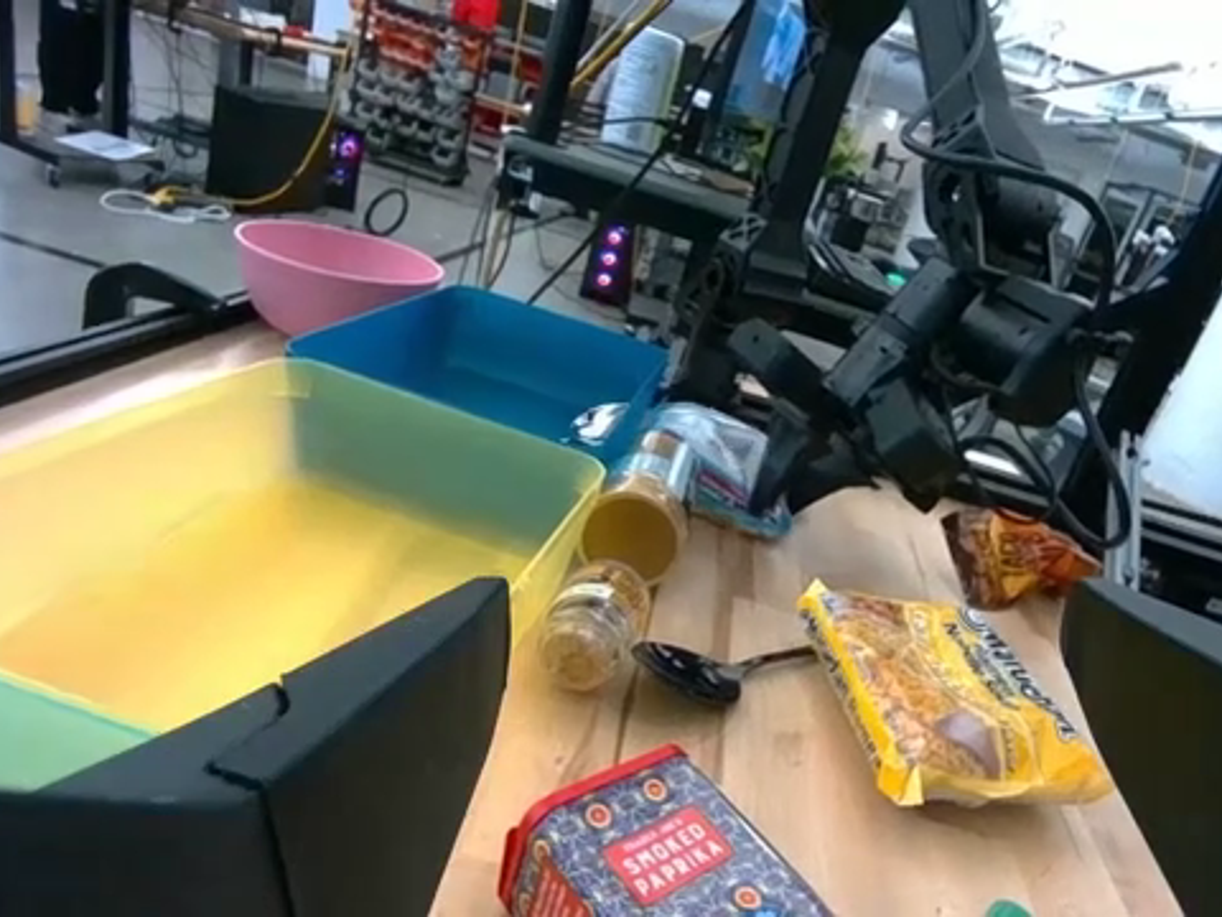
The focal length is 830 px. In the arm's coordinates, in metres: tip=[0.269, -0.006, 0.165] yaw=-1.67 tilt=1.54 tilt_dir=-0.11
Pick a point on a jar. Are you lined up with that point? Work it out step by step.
Jar: pixel (635, 510)
Where the gripper would land if lowered vertically: below the picture
Offset right in the picture ≈ -0.017 m
Offset up in the picture ≈ 0.302 m
Picture right, in the arm's axes = (cos(yaw), sin(yaw)) = (cos(-1.67), sin(-1.67)) = (-0.099, -0.995)
Picture up, in the arm's axes = (-sin(yaw), cos(yaw)) = (0.995, -0.099)
Move = offset right × picture right + offset up × picture up = -0.017 × (-0.099, -0.995) + 0.302 × (0.995, -0.099) = (0.302, -0.013) m
Target = tip + move = (0.269, -0.006) + (0.302, -0.013) = (0.571, -0.019) m
Distance to move = √(0.302² + (-0.013)²) = 0.302 m
Lined up (within 0.02 m)? 0.302 ≥ 0.02, so no
